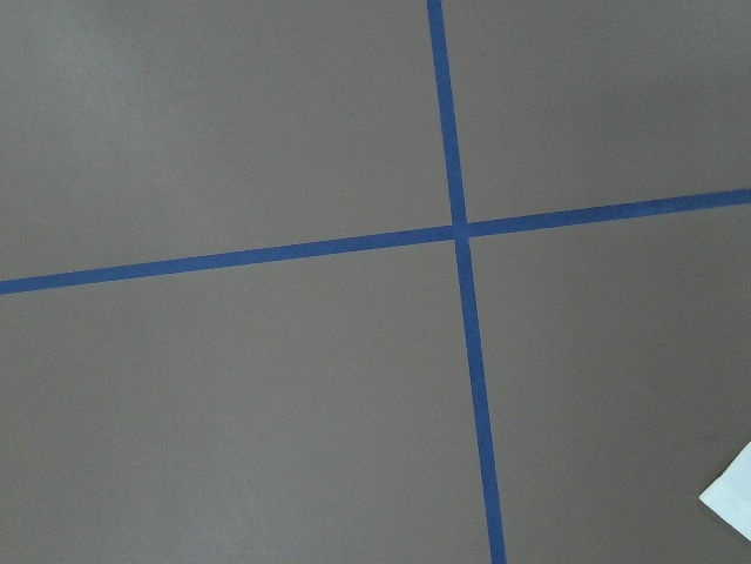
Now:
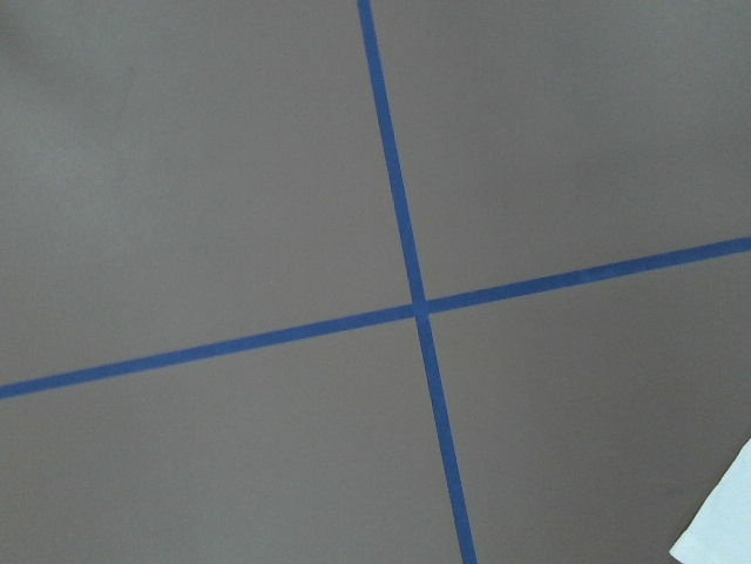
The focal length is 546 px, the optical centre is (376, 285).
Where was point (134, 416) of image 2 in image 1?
[152, 324]
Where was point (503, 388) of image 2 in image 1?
[542, 319]
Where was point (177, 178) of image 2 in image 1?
[208, 73]
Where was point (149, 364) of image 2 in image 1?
[170, 271]
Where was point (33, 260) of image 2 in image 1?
[50, 153]
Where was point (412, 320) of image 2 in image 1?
[451, 242]
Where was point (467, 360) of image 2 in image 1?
[506, 288]
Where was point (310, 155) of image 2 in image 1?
[353, 57]
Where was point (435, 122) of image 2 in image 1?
[493, 29]
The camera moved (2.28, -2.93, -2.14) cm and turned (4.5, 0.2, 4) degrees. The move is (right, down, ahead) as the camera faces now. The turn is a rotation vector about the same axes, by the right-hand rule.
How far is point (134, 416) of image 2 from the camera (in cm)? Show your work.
Same point in image 1: (152, 324)
Lens distortion: small
With the camera's turn undone = (152, 324) rotated by (-4.5, -0.2, -4) degrees = (152, 383)
Disparity in y = 383 - 416 = -33 px
Pixels from centre = 383 - 285 = 98 px
Depth = (focal length · move down - pixels from centre · move ahead) / disparity = (546 · (-2.93) - 98 · (-2.14)) / (-33) = (-1599.78 - (-209.72)) / (-33) = -1390.06 / (-33) = 42.1 cm
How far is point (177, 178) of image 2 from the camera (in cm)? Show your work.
Same point in image 1: (208, 73)
Lens distortion: small
With the camera's turn undone = (208, 73) rotated by (-4.5, -0.2, -4) degrees = (198, 133)
Disparity in y = 133 - 178 = -45 px
Pixels from centre = 133 - 285 = -152 px
Depth = (focal length · move down - pixels from centre · move ahead) / disparity = (546 · (-2.93) - (-152) · (-2.14)) / (-45) = (-1599.78 - 325.28) / (-45) = -1925.06 / (-45) = 42.8 cm
